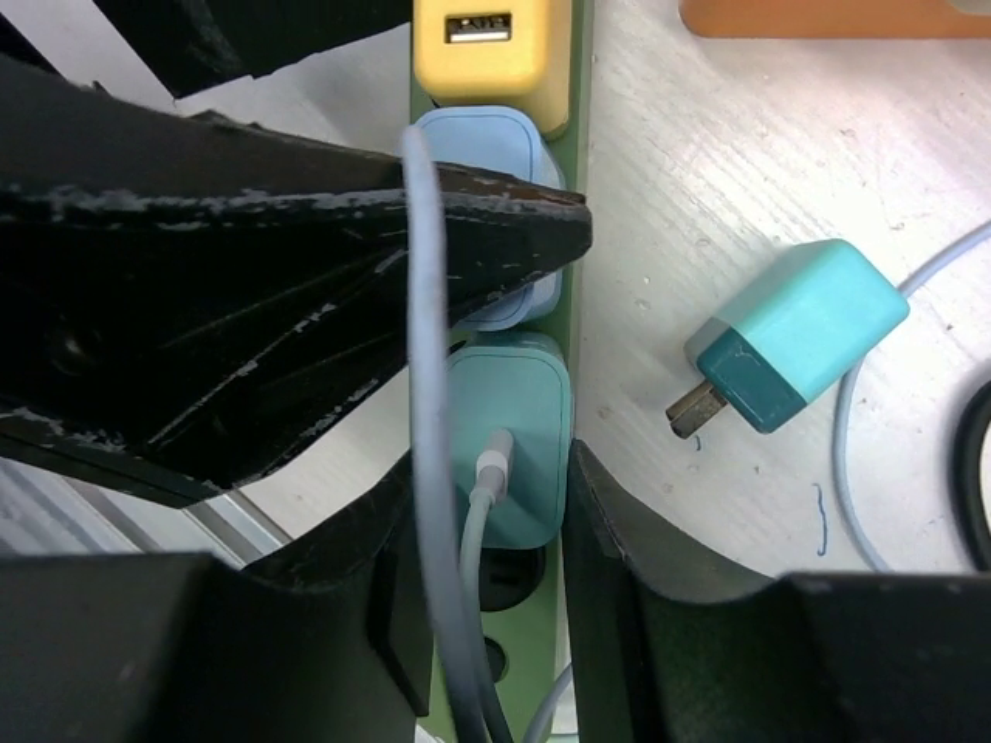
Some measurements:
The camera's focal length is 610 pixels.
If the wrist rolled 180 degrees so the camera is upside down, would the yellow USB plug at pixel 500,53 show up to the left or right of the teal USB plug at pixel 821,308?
Right
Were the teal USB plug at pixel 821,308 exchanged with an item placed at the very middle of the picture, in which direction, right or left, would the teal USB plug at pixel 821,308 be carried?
Left
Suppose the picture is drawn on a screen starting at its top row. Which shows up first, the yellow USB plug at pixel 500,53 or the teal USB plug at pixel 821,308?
The yellow USB plug
